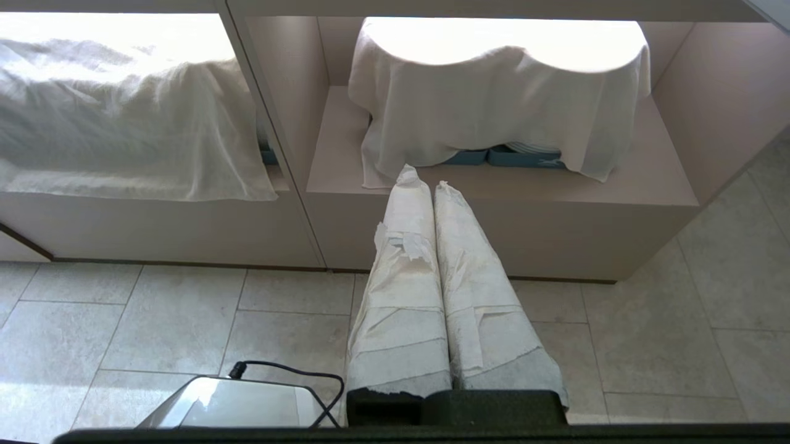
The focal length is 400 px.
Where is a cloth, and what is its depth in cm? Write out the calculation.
Location: (467, 84)
Edges: (355, 102), (636, 102)
Apparent span = 636 - 355 = 281 px
Physical span ≈ 54.0 cm
Distance from the camera = focal length * physical span / apparent span = 400 * 54.0 / 281 = 76.9 cm
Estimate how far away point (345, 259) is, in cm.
110.4
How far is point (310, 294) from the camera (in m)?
1.156
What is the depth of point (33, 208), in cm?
95.1
